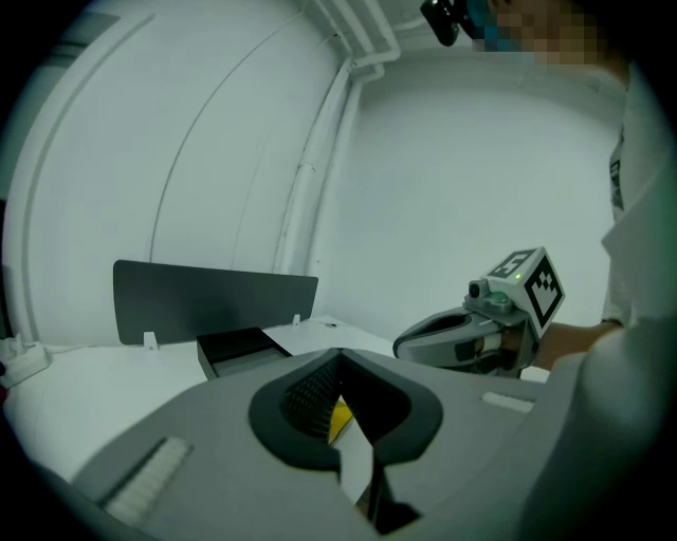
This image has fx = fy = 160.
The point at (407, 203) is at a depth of 34 inches.
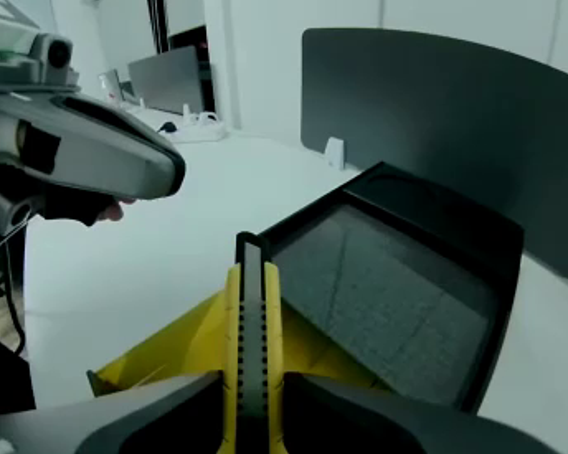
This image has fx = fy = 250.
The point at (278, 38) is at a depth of 23 inches.
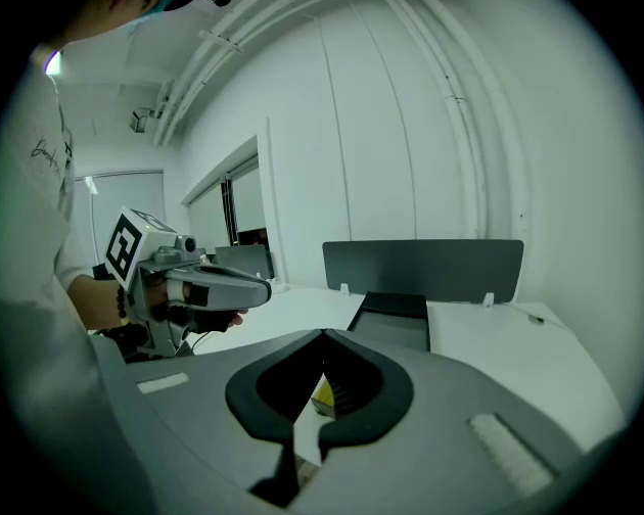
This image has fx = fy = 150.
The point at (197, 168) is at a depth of 56 inches.
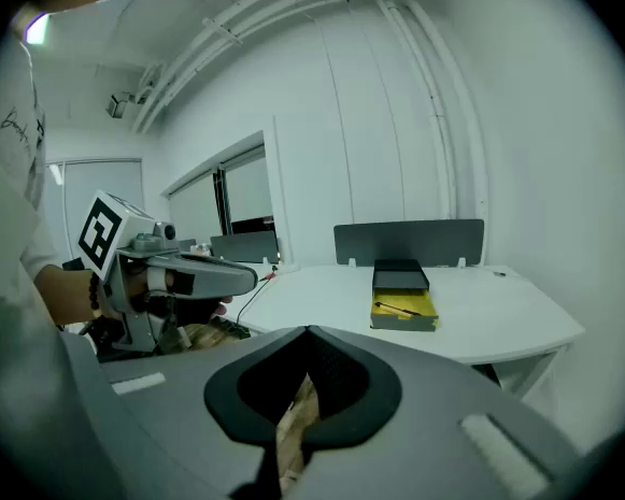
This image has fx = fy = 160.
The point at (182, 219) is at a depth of 78 inches.
